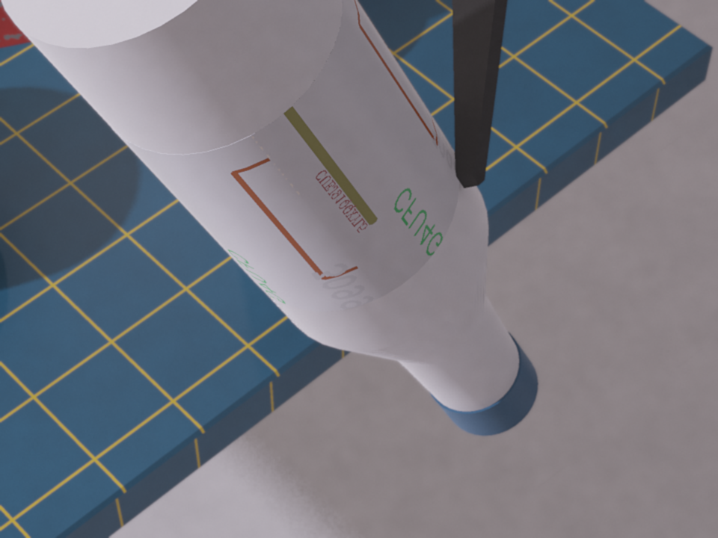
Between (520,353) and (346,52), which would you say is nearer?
(346,52)

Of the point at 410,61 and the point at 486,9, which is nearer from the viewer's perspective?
the point at 486,9

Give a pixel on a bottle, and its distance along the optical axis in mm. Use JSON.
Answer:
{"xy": [306, 175], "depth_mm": 383}

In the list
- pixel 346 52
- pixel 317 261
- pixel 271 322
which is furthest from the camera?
pixel 271 322

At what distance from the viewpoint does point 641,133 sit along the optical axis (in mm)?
1875

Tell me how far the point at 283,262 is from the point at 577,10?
0.585 meters

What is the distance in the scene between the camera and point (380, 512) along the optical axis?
5.239 feet

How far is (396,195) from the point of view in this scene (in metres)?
0.406

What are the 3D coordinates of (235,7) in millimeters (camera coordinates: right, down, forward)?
(-24, -50, 341)

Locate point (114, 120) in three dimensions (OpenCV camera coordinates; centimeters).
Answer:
(-5.1, -3.1, 36.9)

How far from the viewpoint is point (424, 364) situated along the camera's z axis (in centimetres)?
48.7

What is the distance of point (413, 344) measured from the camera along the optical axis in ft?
1.487

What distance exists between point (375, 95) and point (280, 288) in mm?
62

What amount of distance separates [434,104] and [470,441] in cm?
76.6

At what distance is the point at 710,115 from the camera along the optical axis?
6.204 ft

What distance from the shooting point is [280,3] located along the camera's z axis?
350 millimetres

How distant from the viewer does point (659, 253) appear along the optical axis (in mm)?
1777
